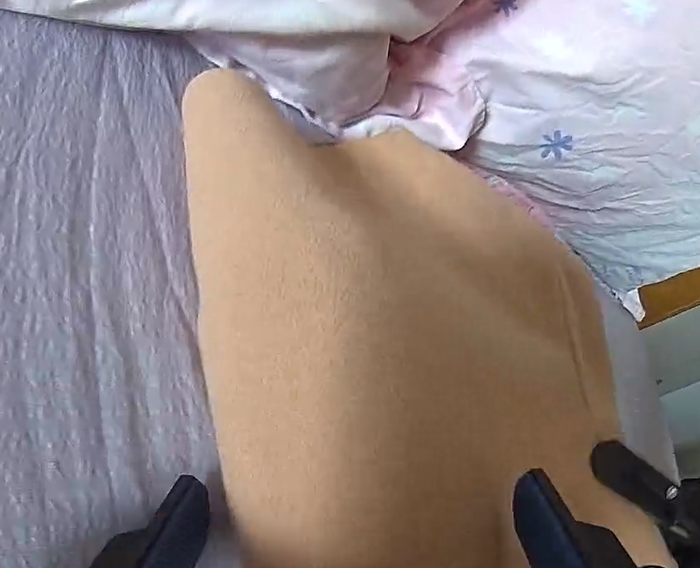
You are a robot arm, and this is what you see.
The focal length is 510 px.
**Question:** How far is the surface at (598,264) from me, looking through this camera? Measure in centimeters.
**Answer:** Close to 46.8cm.

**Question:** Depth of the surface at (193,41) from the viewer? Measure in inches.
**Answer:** Roughly 7.1in.

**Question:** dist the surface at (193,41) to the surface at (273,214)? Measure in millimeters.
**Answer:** 99mm

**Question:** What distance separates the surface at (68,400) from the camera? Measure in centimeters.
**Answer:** The surface at (68,400) sits about 9.9cm away.

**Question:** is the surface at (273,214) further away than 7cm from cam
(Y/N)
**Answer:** Y

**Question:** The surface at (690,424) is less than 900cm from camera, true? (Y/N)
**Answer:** Y

